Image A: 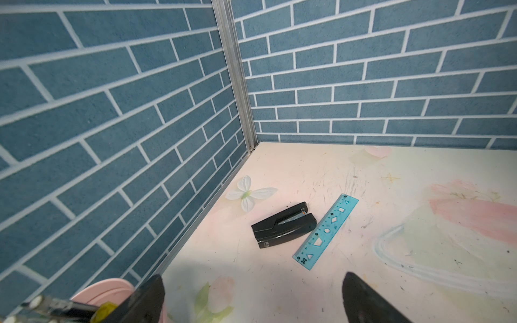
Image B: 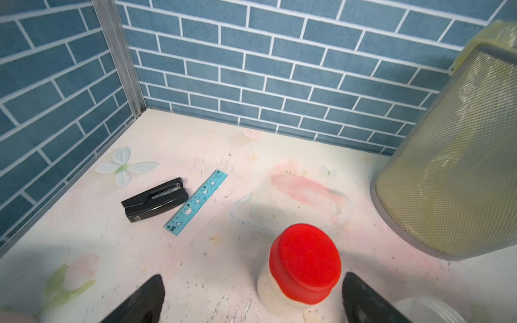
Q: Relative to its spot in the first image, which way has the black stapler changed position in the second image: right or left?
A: Left
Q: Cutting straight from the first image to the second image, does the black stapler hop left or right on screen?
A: Left
